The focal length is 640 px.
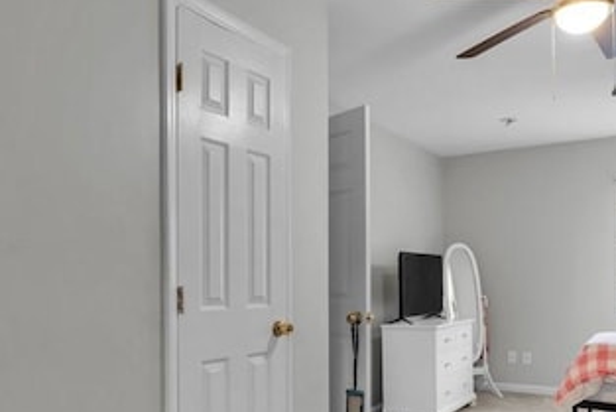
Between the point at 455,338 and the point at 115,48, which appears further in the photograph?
the point at 455,338

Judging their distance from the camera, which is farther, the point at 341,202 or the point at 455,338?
the point at 455,338

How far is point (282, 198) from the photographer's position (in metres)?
2.66

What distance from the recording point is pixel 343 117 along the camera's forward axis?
3632 mm

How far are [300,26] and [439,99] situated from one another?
2.07 m

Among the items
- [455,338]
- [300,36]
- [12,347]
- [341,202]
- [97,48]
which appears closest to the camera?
[12,347]

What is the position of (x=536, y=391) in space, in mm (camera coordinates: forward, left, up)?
(6106, -2157, -1768)

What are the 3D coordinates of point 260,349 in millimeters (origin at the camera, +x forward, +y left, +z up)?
(2471, 188, -569)

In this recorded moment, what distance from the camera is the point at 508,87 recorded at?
4.59m

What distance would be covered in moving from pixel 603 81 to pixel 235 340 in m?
3.36

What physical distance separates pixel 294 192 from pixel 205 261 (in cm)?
69

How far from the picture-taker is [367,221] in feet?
11.3

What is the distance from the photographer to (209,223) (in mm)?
2262

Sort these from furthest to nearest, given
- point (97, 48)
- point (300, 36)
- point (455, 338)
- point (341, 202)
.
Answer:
point (455, 338) → point (341, 202) → point (300, 36) → point (97, 48)

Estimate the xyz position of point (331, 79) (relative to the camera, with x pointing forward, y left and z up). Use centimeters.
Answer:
(428, -14, 79)

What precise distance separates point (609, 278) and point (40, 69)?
5.63m

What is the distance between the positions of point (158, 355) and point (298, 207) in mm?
1051

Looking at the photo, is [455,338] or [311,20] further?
[455,338]

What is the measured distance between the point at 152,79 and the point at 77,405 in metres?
1.05

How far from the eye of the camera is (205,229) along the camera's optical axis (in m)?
2.24

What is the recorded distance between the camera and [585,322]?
6089 millimetres

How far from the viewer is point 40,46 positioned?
174 cm

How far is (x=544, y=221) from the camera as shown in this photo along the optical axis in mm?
6373
